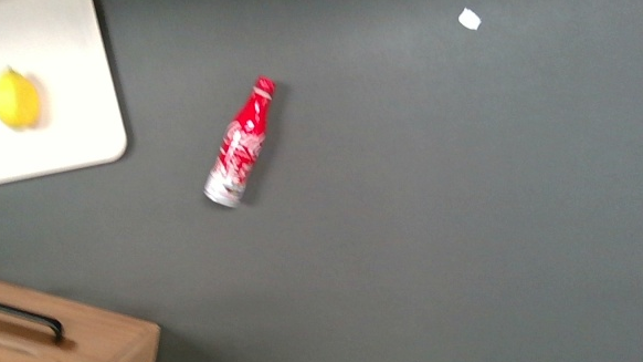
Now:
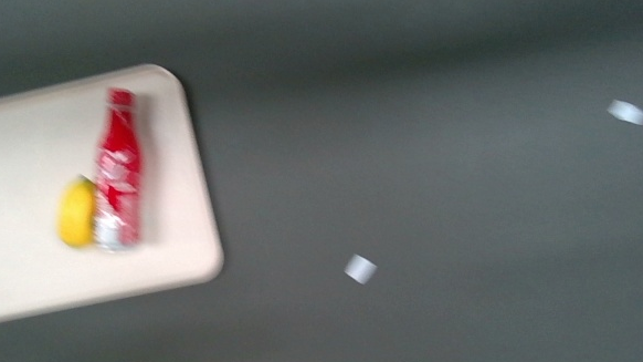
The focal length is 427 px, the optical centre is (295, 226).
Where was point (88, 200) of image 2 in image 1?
[15, 88]
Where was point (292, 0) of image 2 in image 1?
out of view
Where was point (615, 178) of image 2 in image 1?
[462, 77]
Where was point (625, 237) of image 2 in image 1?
[472, 130]
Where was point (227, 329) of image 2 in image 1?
[135, 204]
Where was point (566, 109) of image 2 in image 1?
[418, 13]
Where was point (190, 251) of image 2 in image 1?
[104, 137]
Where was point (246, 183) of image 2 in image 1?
[148, 78]
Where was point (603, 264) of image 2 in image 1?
[453, 154]
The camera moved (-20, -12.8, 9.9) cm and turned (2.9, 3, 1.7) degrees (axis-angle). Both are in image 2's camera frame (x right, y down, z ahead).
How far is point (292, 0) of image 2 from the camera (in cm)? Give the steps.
Same point in image 1: out of view, so can't triangulate
Estimated depth ≈ 50.7 cm
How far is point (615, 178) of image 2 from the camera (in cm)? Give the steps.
Same point in image 1: (462, 77)
Lens distortion: small
Corrected for the turn = (462, 77) rotated by (-2.9, -3, -1.7) degrees = (430, 99)
Disparity in x = 430 - 615 = -185 px
Pixels from centre = 430 - 295 = 135 px
Depth = (focal length · move right - pixels from centre · move ahead) / disparity = (427 · (-20) - 135 · 9.9) / (-185) = (-8540 - 1336.5) / (-185) = -9876.5 / (-185) = 53.4 cm
